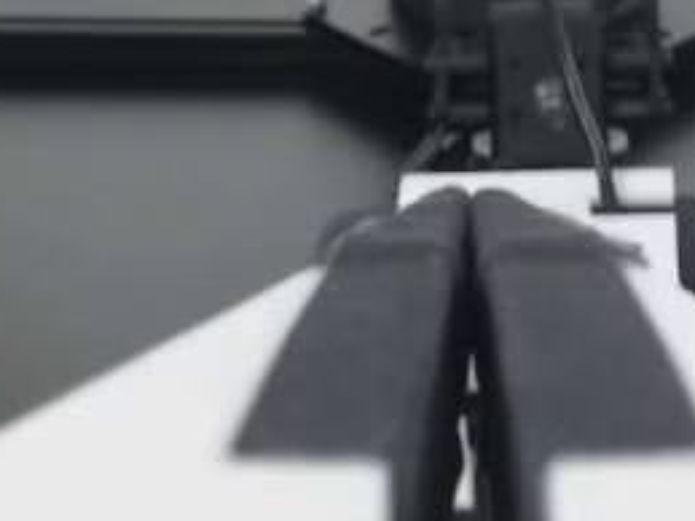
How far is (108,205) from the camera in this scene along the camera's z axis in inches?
26.92

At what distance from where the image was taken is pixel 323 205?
26.61 inches

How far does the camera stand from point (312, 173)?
697mm

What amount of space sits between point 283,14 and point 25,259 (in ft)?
0.738

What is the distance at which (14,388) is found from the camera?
0.588 meters

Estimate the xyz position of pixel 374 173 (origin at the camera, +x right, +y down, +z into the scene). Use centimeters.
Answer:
(1.1, -3.5, 69.5)

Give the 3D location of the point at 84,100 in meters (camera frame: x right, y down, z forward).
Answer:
(-0.115, -0.070, 0.757)

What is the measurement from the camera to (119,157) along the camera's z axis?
2.349ft

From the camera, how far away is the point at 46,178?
703 mm

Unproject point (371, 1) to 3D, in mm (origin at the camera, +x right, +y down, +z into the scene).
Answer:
(11, -119, 783)

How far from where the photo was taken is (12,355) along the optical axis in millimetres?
604

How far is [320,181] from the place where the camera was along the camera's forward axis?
691 mm

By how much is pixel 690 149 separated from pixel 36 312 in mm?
270

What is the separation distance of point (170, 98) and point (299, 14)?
0.099 metres

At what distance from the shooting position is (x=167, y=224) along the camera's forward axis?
670 mm

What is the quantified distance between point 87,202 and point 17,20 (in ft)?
0.487
